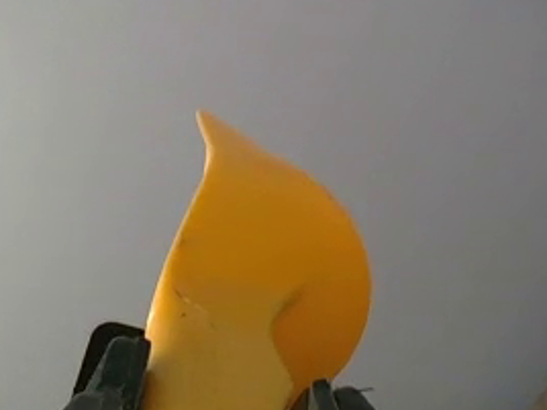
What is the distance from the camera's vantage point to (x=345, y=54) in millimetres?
741

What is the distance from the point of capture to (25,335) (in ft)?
2.281

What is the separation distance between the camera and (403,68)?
746 millimetres

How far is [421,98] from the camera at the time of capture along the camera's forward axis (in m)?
0.746

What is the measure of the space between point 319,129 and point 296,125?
0.021 metres

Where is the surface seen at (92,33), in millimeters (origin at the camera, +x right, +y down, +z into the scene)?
(-167, -158, 716)

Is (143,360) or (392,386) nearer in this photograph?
(143,360)

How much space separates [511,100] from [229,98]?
261 mm

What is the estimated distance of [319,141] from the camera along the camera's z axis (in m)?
0.734

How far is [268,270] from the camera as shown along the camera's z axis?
5.66 inches

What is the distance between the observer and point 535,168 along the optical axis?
0.753 m

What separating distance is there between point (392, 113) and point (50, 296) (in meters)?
0.353

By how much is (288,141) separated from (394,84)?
0.113 metres

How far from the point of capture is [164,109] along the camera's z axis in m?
0.719

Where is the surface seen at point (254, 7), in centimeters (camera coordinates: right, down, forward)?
(-1.8, -18.5, 73.4)

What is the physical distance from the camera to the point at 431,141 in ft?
2.443

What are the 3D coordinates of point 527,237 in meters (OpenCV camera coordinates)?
(0.229, 0.028, 0.747)

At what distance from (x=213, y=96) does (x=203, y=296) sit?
60.7cm

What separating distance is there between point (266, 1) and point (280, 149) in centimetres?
14.1
